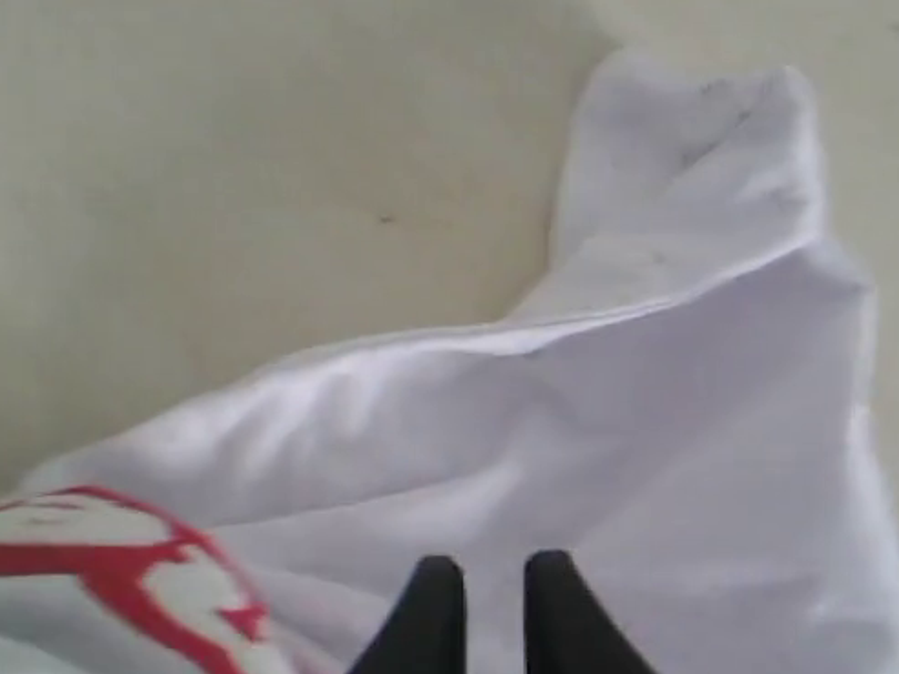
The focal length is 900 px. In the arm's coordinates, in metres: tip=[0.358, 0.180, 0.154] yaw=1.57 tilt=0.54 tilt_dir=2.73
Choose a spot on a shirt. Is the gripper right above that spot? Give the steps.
Shirt: at (650, 416)
Spot straight below the gripper: (377, 556)
Error right in the picture ≈ 0.086 m
Error up in the picture ≈ 0.044 m
Picture right, in the arm's axes = (cos(yaw), sin(yaw)) = (cos(1.57), sin(1.57)) = (0.001, 1.000)
Picture up, in the arm's axes = (-sin(yaw), cos(yaw)) = (-1.000, 0.001)
Move = error right * picture right + error up * picture up = 0.086 * (0.001, 1.000) + 0.044 * (-1.000, 0.001) = (-0.044, 0.086) m
New position = tip + move = (0.358, 0.180) + (-0.044, 0.086) = (0.314, 0.266) m
Distance to move = sqrt((-0.044)^2 + 0.086^2) = 0.097 m
Lined up (within 0.02 m)? 0.097 >= 0.02, so no
